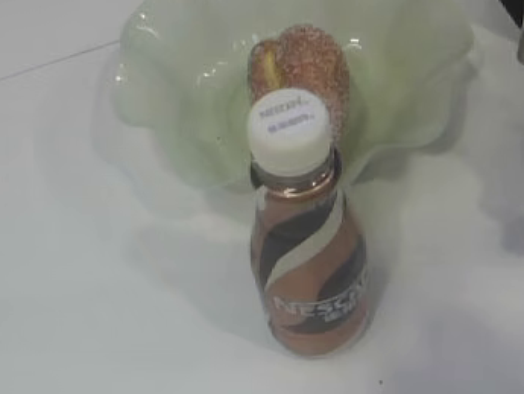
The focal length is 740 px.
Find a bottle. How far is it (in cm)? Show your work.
Location: (309, 254)
Opposite edges: (256, 223), (356, 220)
Apparent size = √((356 − 256)² + (223 − 220)²) = 100 px
Actual size ≈ 4.6 cm
Distance from the camera = focal length × actual size / apparent size = 740 × 4.6 / 100 = 34.0 cm
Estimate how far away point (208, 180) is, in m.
0.432
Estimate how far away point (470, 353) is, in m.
0.397
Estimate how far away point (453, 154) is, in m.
0.465
